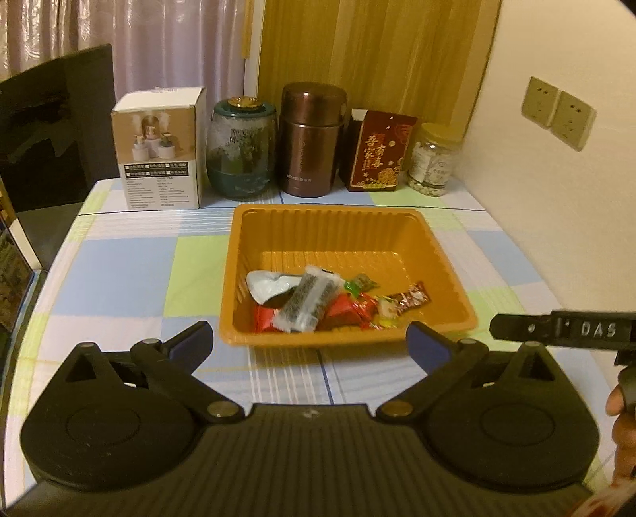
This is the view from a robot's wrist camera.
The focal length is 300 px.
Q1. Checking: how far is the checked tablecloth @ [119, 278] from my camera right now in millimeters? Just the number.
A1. 342

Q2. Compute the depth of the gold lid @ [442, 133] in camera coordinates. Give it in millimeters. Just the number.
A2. 542

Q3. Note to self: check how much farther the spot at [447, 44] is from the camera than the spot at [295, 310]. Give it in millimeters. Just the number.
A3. 164

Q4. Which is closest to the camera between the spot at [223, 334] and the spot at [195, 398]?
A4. spot at [195, 398]

